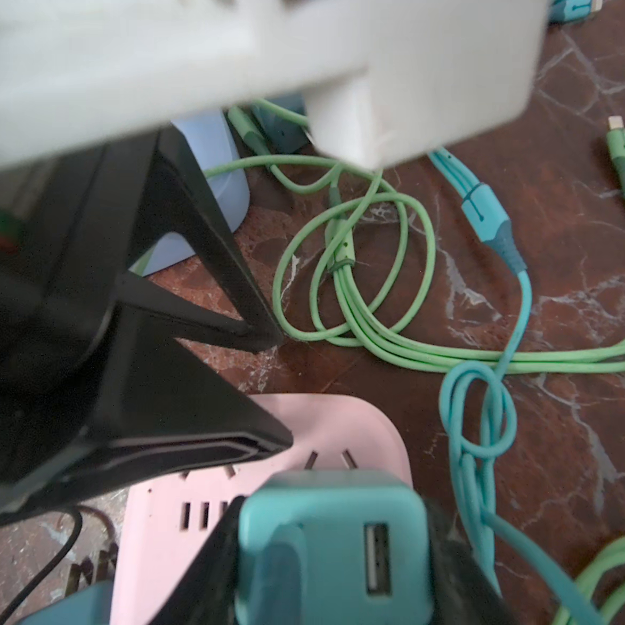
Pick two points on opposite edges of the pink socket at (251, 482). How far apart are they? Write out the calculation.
Physical size ≈ 10.1 cm
Opposite edges: (118, 551), (384, 414)
Size in pixels = √((384 - 118)² + (551 - 414)²) = 299 px
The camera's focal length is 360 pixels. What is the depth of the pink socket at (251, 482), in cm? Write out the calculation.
Depth = focal length · physical size / size in pixels = 360 · 10.1 / 299 = 12.2 cm
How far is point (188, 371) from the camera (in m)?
0.072
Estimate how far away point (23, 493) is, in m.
0.060
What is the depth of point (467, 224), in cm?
17.6
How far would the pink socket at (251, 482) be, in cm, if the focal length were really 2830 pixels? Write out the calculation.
Depth = focal length · physical size / size in pixels = 2830 · 10.1 / 299 = 95.6 cm
